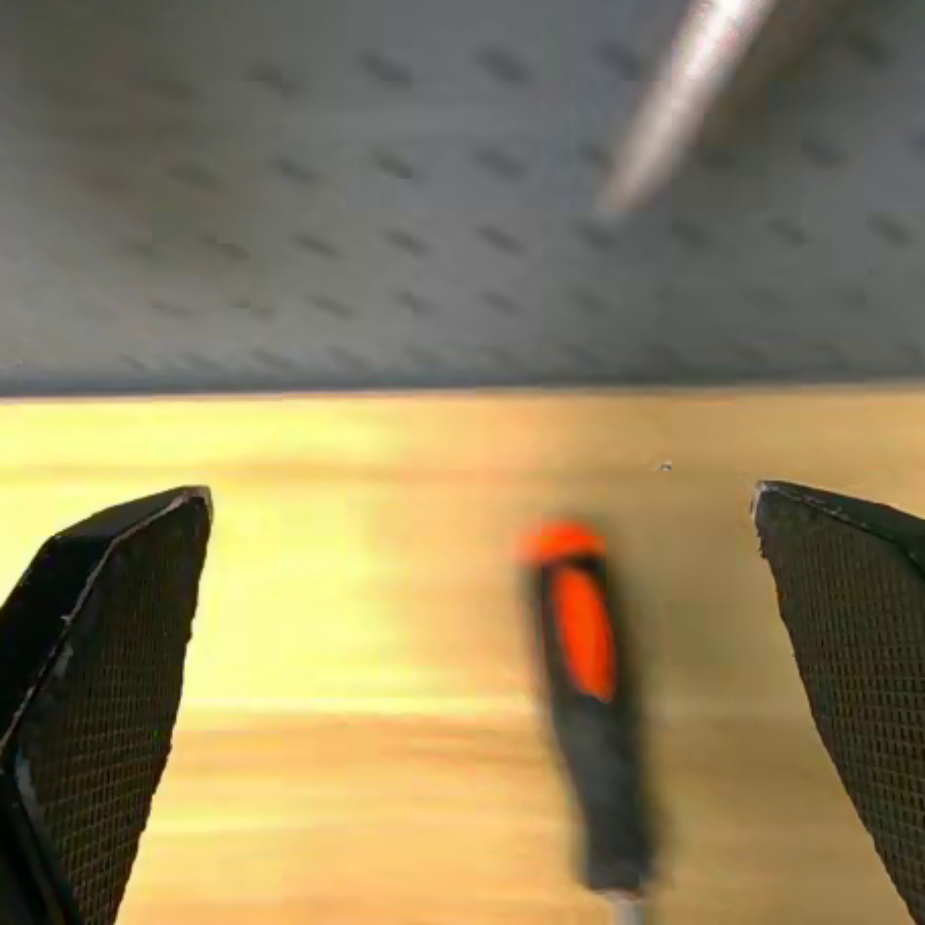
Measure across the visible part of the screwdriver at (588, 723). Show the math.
True span ≈ 2.3 cm
Opposite edges: (552, 731), (640, 714)
Span in pixels = √((640 - 552)² + (731 - 714)²) = 90 px
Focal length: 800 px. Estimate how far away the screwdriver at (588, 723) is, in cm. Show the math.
Depth = focal length · true span / span in pixels = 800 · 2.3 / 90 = 20.4 cm
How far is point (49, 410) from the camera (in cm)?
29.4
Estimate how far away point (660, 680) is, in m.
0.22
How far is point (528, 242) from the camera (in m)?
0.22
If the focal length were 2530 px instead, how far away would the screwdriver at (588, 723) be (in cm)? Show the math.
Depth = focal length · true span / span in pixels = 2530 · 2.3 / 90 = 64.7 cm
